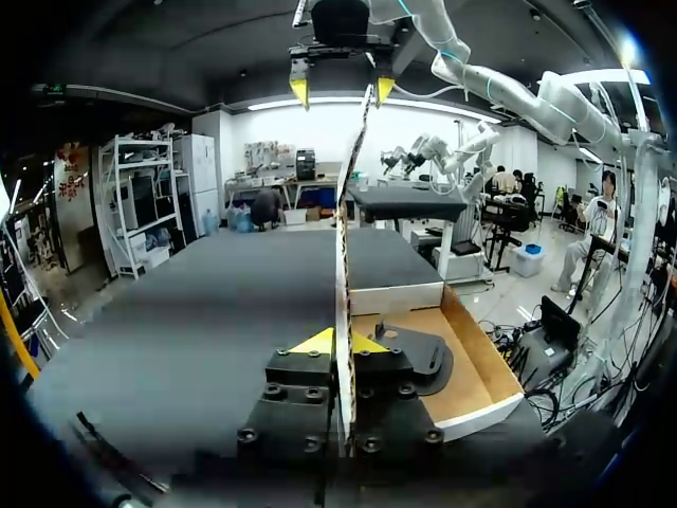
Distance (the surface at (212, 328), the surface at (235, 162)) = 529 centimeters
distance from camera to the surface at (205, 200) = 360 centimeters
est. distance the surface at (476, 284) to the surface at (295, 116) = 463 centimeters
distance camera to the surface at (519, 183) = 360 centimeters
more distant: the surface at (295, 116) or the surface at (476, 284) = the surface at (295, 116)
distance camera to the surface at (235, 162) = 453 centimeters
